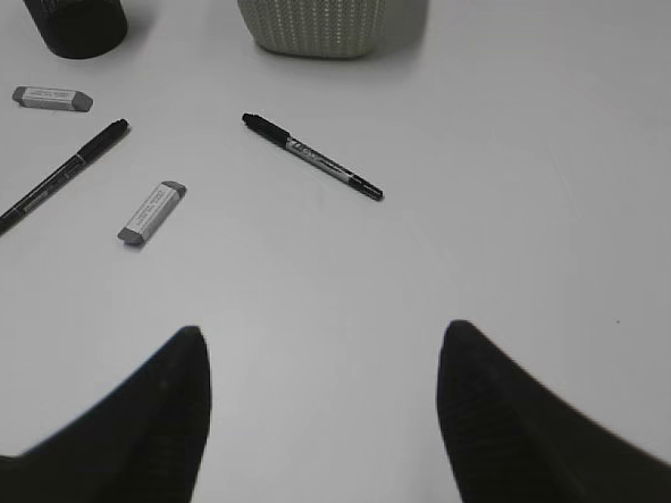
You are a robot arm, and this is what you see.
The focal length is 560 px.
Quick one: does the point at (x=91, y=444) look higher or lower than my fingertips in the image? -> lower
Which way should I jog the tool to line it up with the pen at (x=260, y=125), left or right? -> left
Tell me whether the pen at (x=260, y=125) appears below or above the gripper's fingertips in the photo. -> above
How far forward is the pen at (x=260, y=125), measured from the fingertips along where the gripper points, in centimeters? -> 36.2 centimeters
